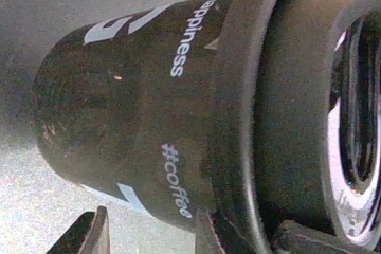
What's the left-right, up-down, front-back correction to get the jaws on the takeout coffee at (148, 108) (cm)? Use signs: + is right and up and forward.
-0.1, 2.0, 2.3
